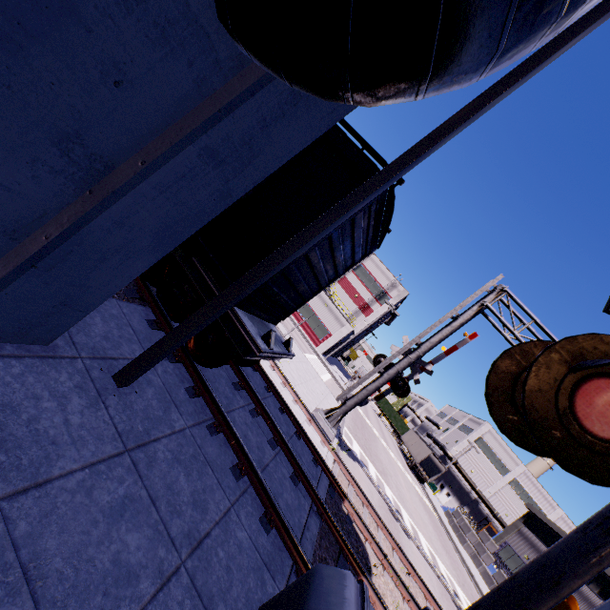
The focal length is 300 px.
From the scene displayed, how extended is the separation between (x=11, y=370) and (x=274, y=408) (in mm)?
6426

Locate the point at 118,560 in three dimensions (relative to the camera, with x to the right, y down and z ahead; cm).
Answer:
(-155, 214, 254)

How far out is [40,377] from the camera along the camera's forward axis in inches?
119

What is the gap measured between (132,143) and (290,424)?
8.06 m

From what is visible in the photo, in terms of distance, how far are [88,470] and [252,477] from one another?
2777mm

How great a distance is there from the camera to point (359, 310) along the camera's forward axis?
44969 millimetres

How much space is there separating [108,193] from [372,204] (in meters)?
4.17

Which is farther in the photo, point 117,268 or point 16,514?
point 117,268

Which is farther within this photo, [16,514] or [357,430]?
[357,430]

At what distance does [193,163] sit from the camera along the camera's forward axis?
260cm

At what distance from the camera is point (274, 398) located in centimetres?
920

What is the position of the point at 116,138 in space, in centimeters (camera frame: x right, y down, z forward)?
(-140, -124, 227)

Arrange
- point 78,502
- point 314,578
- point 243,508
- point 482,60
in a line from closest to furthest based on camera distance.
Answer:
point 482,60 → point 314,578 → point 78,502 → point 243,508

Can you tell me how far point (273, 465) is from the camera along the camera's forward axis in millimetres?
6160

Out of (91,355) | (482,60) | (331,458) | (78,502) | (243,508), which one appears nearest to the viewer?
(482,60)

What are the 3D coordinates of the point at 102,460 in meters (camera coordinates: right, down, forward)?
(-2.00, 1.54, 3.01)

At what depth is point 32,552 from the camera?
6.93ft

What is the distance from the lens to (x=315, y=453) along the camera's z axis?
873 cm

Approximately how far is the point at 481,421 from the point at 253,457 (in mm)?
63324

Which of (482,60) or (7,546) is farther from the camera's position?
(7,546)

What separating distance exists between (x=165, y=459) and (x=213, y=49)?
4.18 meters

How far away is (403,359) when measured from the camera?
40.0ft

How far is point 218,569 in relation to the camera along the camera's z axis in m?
3.36
